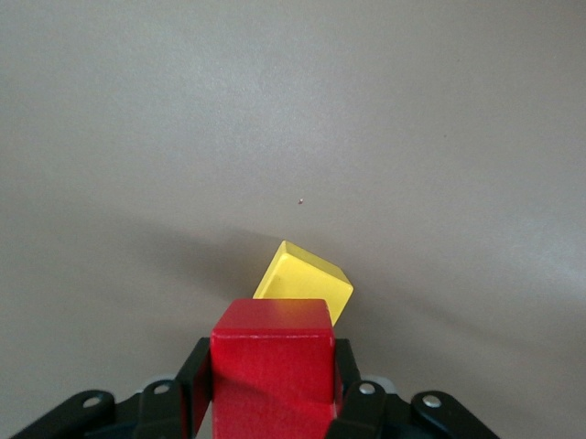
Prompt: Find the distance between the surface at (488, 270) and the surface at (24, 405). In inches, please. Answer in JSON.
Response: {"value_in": 14.5}

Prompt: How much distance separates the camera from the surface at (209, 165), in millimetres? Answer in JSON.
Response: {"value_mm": 251}

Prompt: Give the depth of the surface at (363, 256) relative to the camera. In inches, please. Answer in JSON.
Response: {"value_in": 10.4}

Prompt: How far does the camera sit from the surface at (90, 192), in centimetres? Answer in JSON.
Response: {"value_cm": 25.0}

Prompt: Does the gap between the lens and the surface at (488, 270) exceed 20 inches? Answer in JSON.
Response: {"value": false}

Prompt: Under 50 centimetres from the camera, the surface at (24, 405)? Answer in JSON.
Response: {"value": true}

